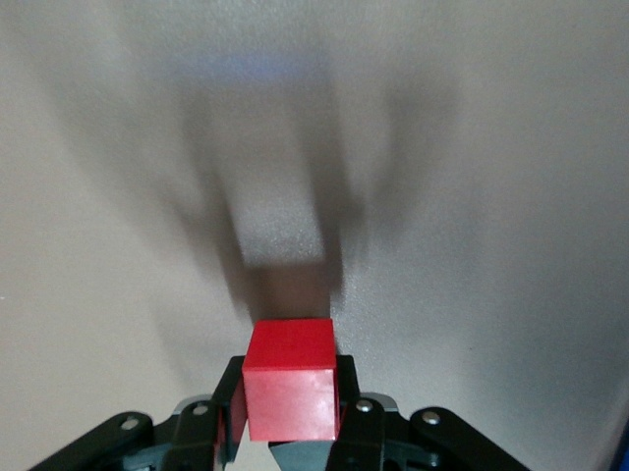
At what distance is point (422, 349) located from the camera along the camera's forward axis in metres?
0.193

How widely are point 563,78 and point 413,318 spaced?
0.116 meters

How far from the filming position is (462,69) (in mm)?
133

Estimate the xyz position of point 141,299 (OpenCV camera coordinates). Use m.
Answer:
(-0.078, 0.028, 0.169)

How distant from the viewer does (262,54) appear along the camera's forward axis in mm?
127

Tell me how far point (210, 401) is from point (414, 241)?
10.1 cm

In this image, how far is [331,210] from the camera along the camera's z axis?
15.5cm

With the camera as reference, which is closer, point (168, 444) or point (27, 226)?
point (168, 444)

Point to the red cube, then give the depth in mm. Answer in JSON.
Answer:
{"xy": [292, 388], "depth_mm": 137}

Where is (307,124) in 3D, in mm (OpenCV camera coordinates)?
(-4, -41, 139)

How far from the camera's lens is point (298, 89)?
13.3 cm

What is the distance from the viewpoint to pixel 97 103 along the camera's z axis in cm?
13.1

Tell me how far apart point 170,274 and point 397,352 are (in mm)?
116

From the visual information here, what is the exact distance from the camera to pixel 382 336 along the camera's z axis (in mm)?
187

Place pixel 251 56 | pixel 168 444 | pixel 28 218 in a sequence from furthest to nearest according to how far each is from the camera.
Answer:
pixel 28 218, pixel 251 56, pixel 168 444

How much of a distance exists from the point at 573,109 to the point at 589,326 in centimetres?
11.5

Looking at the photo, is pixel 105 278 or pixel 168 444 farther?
pixel 105 278

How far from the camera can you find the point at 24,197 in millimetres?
145
